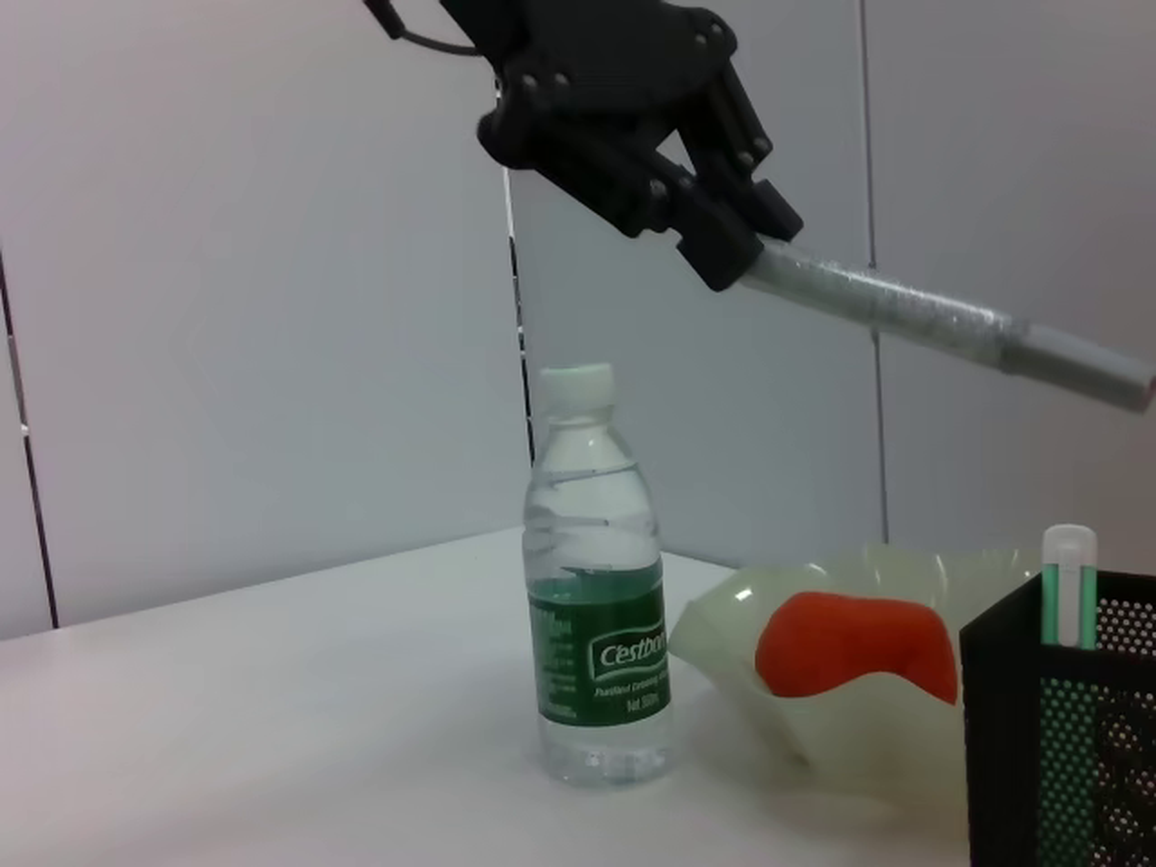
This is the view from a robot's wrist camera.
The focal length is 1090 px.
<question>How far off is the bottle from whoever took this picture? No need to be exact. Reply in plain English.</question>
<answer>Along the camera's viewing axis, the bottle is 45 cm out.</answer>
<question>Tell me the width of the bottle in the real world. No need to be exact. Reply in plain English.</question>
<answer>The width across the bottle works out to 6 cm.</answer>
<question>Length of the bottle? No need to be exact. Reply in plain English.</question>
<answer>The true length of the bottle, not its pixel size, is 17 cm.</answer>
